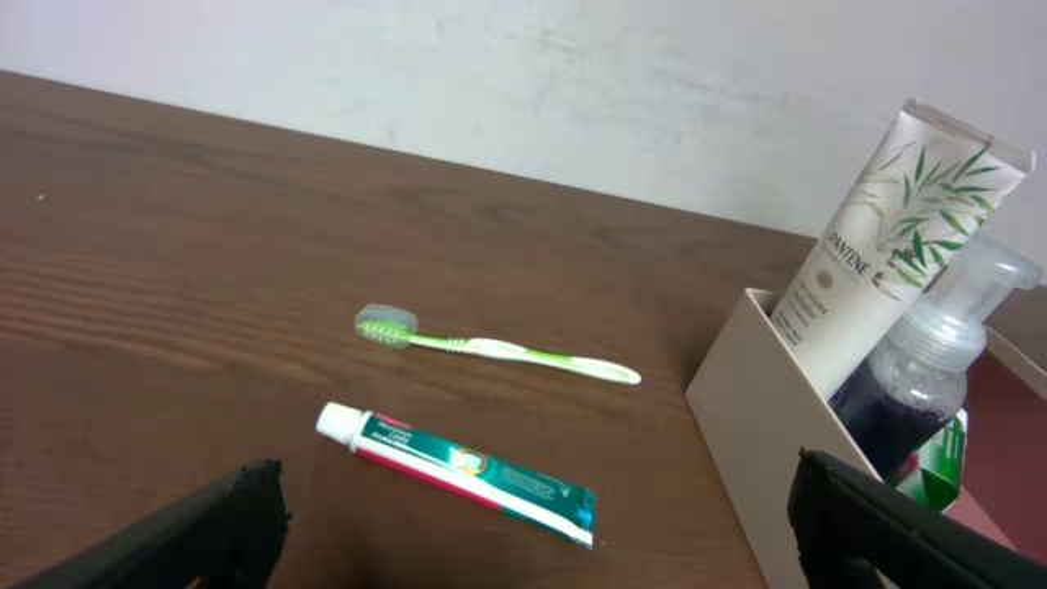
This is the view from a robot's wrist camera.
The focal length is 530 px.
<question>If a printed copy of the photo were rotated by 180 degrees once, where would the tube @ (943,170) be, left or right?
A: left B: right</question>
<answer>A</answer>
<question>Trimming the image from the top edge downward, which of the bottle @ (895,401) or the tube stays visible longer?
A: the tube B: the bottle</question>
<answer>B</answer>
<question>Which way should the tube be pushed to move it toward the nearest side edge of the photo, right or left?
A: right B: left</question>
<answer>A</answer>
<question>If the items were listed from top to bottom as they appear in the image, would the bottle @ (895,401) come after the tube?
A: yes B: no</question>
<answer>A</answer>
